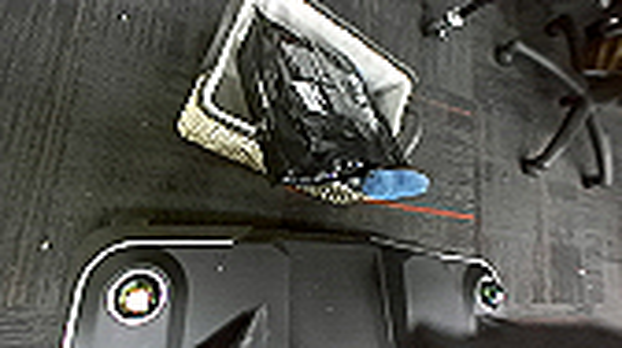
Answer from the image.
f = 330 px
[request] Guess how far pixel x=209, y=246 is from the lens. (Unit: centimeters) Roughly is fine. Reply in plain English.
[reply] Measured from the camera, pixel x=209, y=246 is 39 centimeters away.
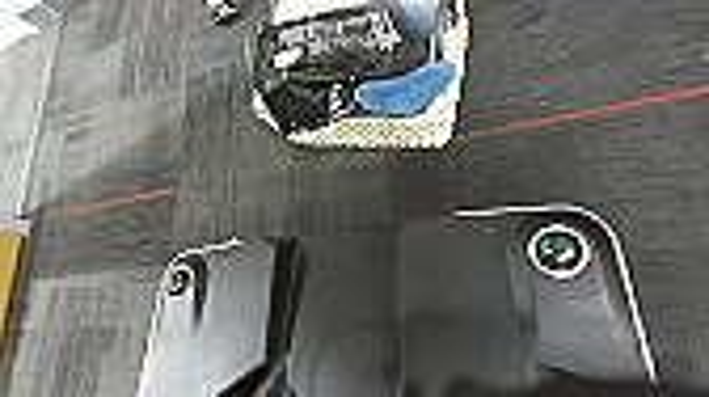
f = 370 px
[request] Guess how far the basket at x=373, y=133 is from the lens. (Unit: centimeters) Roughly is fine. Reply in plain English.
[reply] Measured from the camera, the basket at x=373, y=133 is 73 centimeters away.
